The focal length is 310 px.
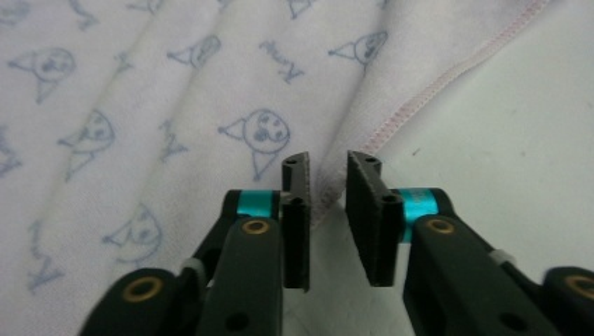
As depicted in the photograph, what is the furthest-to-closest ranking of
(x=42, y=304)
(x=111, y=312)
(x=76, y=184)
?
(x=76, y=184) → (x=42, y=304) → (x=111, y=312)

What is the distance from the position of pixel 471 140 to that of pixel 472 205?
0.089ft

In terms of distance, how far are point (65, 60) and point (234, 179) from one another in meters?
0.109

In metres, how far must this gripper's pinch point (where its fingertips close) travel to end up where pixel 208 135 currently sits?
0.050

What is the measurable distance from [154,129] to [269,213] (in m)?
0.074

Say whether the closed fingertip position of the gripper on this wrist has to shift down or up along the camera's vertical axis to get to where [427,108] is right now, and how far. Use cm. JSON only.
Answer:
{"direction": "up", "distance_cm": 3.4}

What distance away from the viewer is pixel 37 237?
10.9 centimetres

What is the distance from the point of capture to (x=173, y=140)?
12.1cm

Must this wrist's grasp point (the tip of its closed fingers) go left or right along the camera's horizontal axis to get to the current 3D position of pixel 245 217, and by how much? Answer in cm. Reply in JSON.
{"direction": "left", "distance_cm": 2.2}

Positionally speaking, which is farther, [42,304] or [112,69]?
[112,69]

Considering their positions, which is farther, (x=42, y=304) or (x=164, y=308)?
(x=42, y=304)

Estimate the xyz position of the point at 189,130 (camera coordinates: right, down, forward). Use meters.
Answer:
(-0.043, -0.015, 0.122)

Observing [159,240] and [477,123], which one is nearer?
[159,240]

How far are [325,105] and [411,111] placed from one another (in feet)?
0.115

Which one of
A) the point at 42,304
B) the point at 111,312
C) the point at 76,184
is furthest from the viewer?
the point at 76,184

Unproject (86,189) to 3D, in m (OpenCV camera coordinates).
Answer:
(-0.079, 0.008, 0.114)

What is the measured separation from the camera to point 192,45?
0.141m

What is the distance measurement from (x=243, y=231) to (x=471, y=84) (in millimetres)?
120

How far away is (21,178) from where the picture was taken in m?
0.118

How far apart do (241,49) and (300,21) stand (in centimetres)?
3.2

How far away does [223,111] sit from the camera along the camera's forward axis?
0.415 feet

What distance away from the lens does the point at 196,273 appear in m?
0.064

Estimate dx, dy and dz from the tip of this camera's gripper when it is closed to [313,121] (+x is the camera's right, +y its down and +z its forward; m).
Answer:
(-0.002, -0.028, 0.015)

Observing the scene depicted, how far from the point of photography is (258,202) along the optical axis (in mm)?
81

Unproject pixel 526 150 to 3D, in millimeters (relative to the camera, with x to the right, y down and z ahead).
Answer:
(91, -7, 119)

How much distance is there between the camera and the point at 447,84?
0.131 meters

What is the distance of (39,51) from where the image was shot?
144 millimetres
